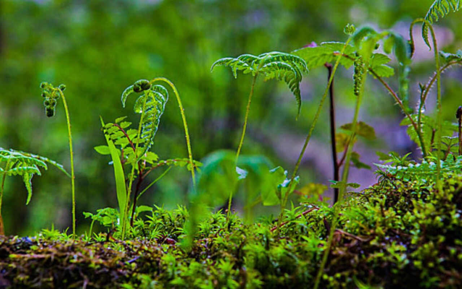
Prompt: Depth estimate for the green leaf at [118, 177], please. Give it in cm. Return JSON.
Response: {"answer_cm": 29}

Prompt: how far between the fern leaflet at [270, 69] and the green fern stem at [311, 132]
Give it in cm. Return JSON.
Response: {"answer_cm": 5}

Prompt: Give me the depth of the fern leaflet at [270, 69]. Give it in cm. Return JSON.
Response: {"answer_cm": 26}

Prompt: What depth would a depth sensor at the camera report for the small seedling at [49, 112]? Give it in cm. Return JSON.
Response: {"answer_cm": 26}

